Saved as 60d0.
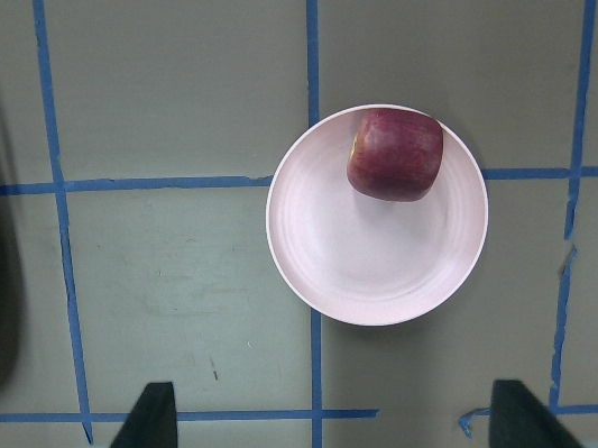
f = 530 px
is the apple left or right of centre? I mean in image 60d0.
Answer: right
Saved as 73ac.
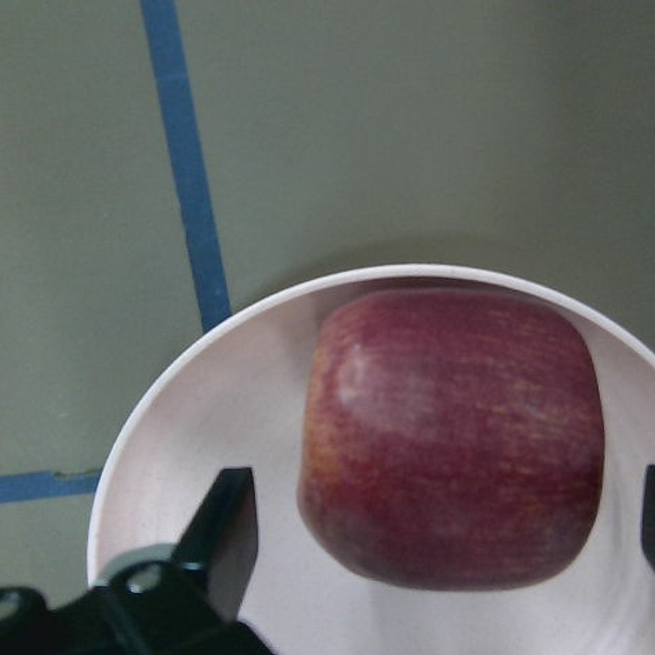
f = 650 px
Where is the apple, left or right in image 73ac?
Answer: right
